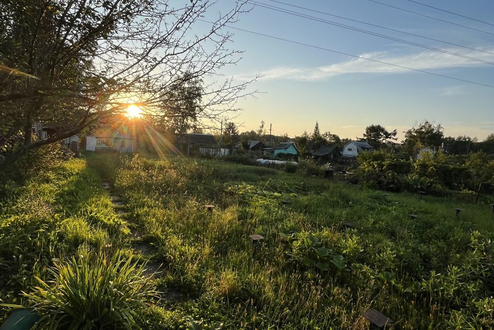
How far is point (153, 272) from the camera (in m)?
3.291
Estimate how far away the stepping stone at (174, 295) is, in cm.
279.9
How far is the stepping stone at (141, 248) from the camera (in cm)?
394.2
